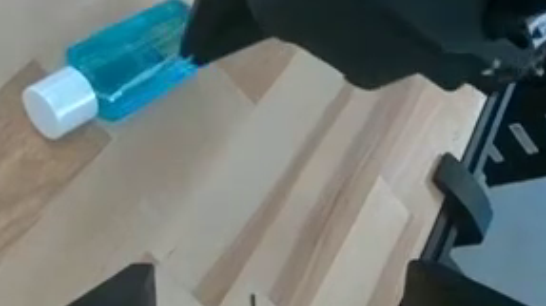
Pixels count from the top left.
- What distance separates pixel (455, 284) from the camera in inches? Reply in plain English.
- Maybe 3.7 in.
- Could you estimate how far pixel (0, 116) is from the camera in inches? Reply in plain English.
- 9.3 in.
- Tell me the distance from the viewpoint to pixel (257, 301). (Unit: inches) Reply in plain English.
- Its depth is about 11.6 in.
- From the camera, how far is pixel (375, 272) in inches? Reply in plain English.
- Close to 13.8 in.
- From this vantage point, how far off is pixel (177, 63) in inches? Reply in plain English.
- I'd estimate 10.7 in.
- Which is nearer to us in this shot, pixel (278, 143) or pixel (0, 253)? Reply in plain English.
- Closer: pixel (0, 253)
